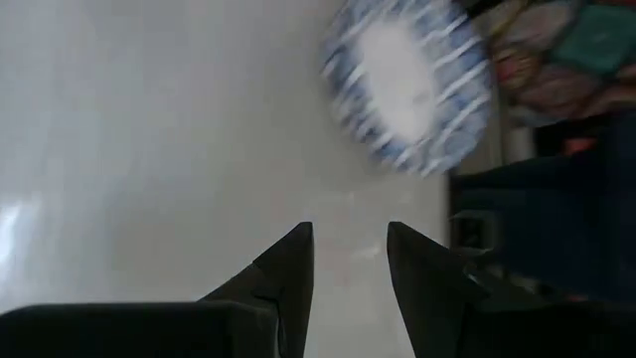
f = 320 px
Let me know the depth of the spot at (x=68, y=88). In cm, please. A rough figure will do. 20 centimetres, roughly.
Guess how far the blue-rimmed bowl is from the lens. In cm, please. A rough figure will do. Roughly 35 centimetres.
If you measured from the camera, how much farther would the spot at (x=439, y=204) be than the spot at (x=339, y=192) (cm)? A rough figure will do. It's 10 centimetres deeper.
